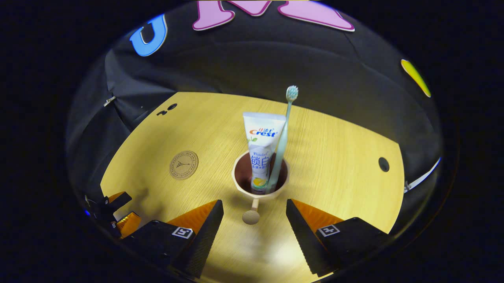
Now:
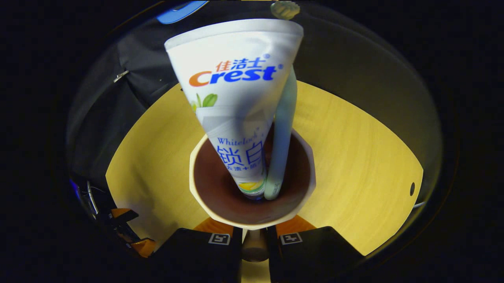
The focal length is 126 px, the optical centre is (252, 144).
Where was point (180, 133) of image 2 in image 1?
[154, 145]
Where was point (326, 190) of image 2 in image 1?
hidden
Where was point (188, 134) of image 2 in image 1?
[158, 144]
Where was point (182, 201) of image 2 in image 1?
[151, 188]
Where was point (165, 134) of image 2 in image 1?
[145, 147]
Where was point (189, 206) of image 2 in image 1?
[155, 191]
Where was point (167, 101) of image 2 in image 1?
[147, 124]
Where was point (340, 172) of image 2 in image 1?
hidden
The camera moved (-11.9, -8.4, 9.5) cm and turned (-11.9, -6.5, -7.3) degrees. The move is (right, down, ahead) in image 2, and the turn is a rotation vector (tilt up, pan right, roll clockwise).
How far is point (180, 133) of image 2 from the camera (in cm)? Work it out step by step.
Same point in image 1: (154, 145)
Lens distortion: too large to triangulate
Estimated depth ~ 28.0 cm
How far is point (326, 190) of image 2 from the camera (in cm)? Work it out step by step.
Same point in image 1: hidden, so can't triangulate
Estimated depth ~ 17.9 cm
